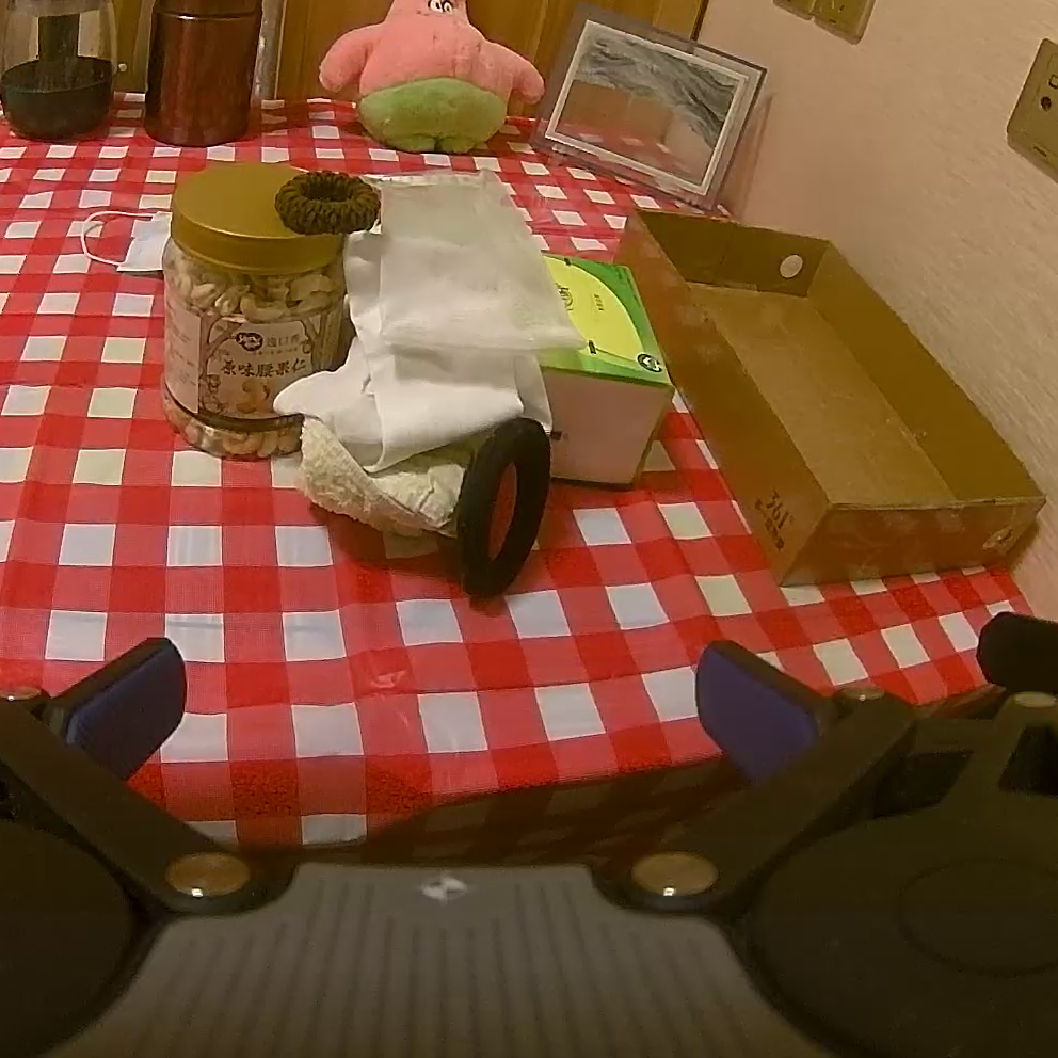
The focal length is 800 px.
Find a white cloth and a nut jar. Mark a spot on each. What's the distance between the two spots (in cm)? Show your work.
White cloth: pixel (453, 295), depth ≈ 36.5 cm
Nut jar: pixel (252, 290), depth ≈ 37.1 cm
Offset across the image ≈ 9.7 cm
Depth offset = 37.1 - 36.5 = 0.6 cm
Total distance = √(offset across the image² + depth offset²) = √(9.7² + 0.6²) = 9.7 cm
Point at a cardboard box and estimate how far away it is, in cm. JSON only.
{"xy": [856, 459], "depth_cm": 51.7}
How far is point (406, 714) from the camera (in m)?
0.326
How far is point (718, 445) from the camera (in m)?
0.486
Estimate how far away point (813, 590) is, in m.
0.418
